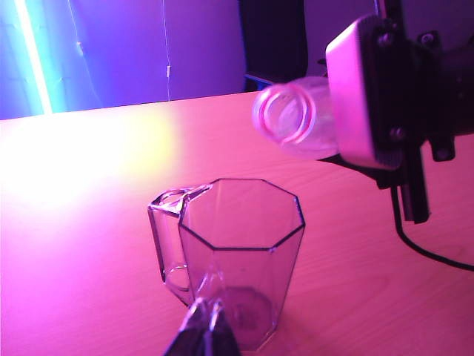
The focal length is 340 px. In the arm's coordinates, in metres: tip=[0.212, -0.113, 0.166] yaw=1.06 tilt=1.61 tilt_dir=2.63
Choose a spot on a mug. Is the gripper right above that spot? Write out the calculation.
Mug: at (227, 233)
Spot straight below the gripper: below the image
Offset right in the image: about -0.004 m
Offset up in the image: about 0.149 m
Image right, in the arm's axes = (cos(yaw), sin(yaw)) = (cos(1.06), sin(1.06)) = (0.489, 0.872)
Image up, in the arm's axes = (-sin(yaw), cos(yaw)) = (-0.872, 0.489)
Move = offset right * image right + offset up * image up = -0.004 * (0.489, 0.872) + 0.149 * (-0.872, 0.489) = (-0.132, 0.069) m
Goal = tip + move = (0.212, -0.113) + (-0.132, 0.069) = (0.080, -0.044) m
Length of the move = sqrt((-0.132)^2 + 0.069^2) = 0.149 m
Lined up (within 0.02 m)? 0.149 >= 0.02, so no
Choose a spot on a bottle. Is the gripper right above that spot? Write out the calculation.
Bottle: at (292, 114)
Spot straight below the gripper: below the image
Offset right in the image: about 0.039 m
Offset up in the image: about 0.132 m
Image right, in the arm's axes = (cos(yaw), sin(yaw)) = (cos(1.06), sin(1.06)) = (0.489, 0.872)
Image up, in the arm's axes = (-sin(yaw), cos(yaw)) = (-0.872, 0.489)
Move = offset right * image right + offset up * image up = 0.039 * (0.489, 0.872) + 0.132 * (-0.872, 0.489) = (-0.096, 0.099) m
Goal = tip + move = (0.212, -0.113) + (-0.096, 0.099) = (0.116, -0.014) m
Length of the move = sqrt((-0.096)^2 + 0.099^2) = 0.138 m
Lined up (within 0.02 m)? 0.138 >= 0.02, so no
